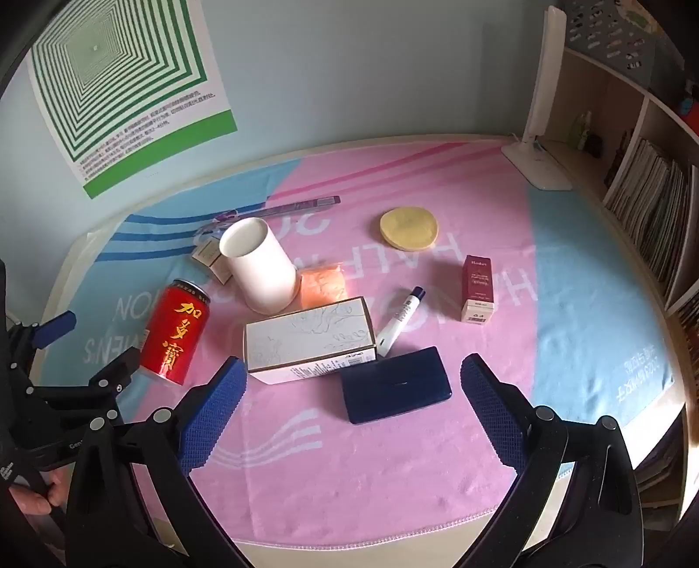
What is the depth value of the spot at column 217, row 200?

I'd say 42.6 cm.

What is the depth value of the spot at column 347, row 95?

I'd say 42.0 cm.

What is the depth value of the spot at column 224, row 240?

I'd say 23.9 cm.

